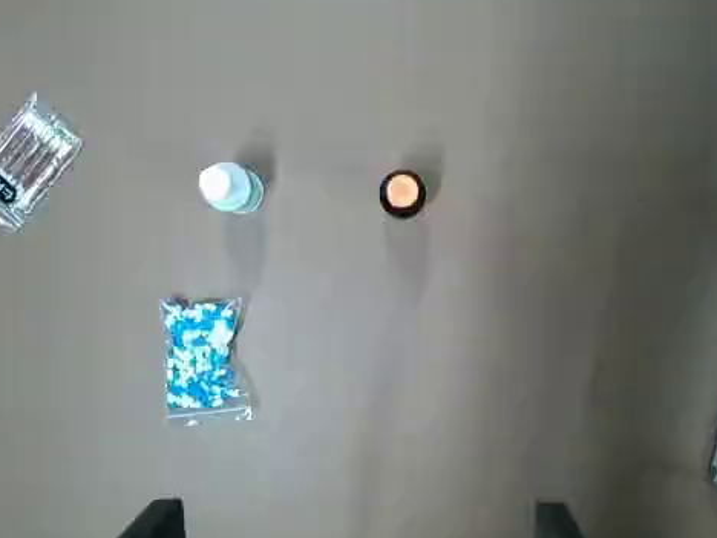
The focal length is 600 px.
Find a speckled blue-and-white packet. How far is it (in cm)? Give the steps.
Pixel: (202, 385)
Opposite edges: (203, 302), (209, 414)
Size in pixels = √((209 - 203)² + (414 - 302)²) = 112 px
Actual size ≈ 12.4 cm
Depth = focal length × actual size / size in pixels = 600 × 12.4 / 112 = 66.4 cm
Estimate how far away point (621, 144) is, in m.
0.622
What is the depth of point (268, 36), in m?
0.612
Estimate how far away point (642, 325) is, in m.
0.645
